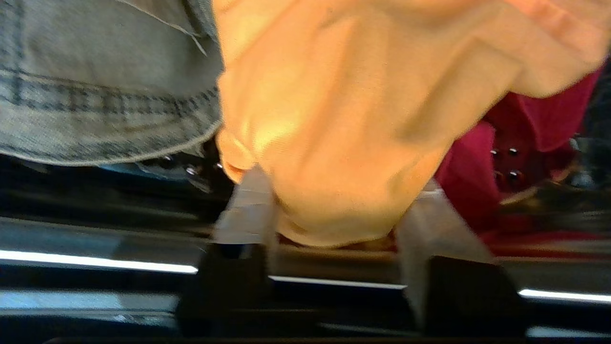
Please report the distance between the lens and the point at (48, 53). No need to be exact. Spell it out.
ten centimetres
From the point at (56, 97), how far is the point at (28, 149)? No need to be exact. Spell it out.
two centimetres
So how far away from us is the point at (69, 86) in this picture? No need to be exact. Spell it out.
ten centimetres
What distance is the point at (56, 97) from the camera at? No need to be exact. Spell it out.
ten centimetres
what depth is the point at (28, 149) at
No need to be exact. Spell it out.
ten centimetres
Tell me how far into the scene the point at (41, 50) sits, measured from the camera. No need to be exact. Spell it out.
ten centimetres
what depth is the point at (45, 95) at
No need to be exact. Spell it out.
ten centimetres
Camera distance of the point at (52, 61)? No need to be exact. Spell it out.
ten centimetres
